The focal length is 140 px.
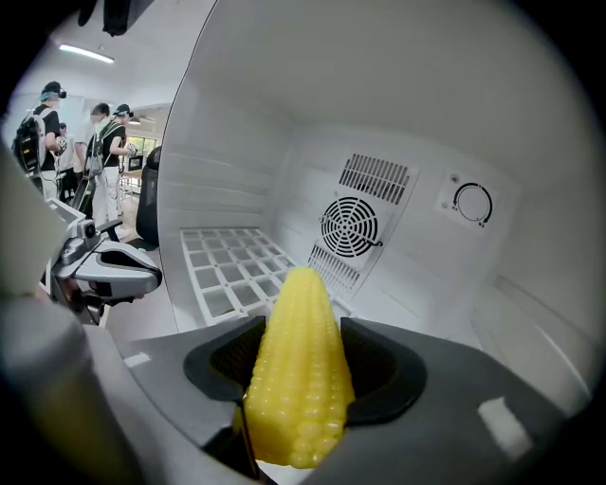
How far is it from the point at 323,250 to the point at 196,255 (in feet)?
0.612

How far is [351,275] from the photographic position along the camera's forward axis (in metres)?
0.208

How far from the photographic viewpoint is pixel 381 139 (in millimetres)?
162

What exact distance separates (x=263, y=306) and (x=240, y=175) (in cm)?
21.1

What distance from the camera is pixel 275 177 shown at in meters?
0.271

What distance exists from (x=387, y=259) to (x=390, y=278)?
0.026 meters

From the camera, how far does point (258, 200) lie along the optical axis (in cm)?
27.2

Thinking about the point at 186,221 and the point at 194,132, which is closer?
the point at 194,132

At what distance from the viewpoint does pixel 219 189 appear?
0.689ft

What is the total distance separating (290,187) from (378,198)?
17.3 cm

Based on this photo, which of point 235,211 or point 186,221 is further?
point 235,211

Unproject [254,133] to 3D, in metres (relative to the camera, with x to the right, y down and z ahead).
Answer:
(-0.080, -0.181, 0.197)

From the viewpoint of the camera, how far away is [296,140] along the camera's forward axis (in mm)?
248

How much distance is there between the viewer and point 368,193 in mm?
186

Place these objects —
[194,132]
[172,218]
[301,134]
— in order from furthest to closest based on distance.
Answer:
[301,134]
[172,218]
[194,132]

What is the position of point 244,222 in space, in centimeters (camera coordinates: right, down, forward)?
(-11.8, -4.1, 27.4)

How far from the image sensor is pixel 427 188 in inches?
5.40

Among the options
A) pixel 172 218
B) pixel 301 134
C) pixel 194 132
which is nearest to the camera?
pixel 194 132

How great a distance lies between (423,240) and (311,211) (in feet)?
0.578

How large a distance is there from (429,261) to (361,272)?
90mm

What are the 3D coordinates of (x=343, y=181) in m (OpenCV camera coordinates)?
(0.063, -0.095, 0.208)

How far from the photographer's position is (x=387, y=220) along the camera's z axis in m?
0.172

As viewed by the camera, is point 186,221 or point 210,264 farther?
point 186,221
